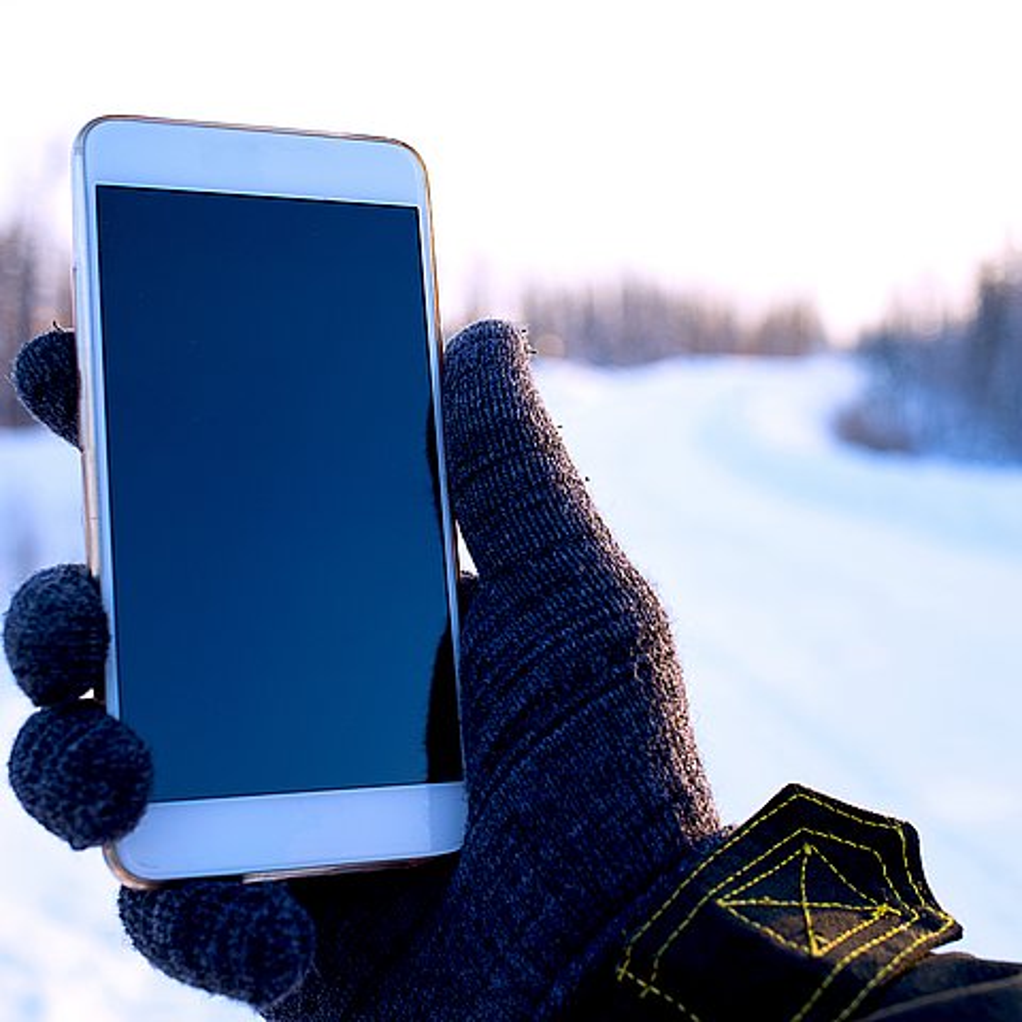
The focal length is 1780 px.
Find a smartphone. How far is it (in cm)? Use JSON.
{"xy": [267, 495], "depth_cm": 35.8}
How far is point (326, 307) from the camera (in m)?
0.371
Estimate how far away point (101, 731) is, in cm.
32.6
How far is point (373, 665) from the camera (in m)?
0.360
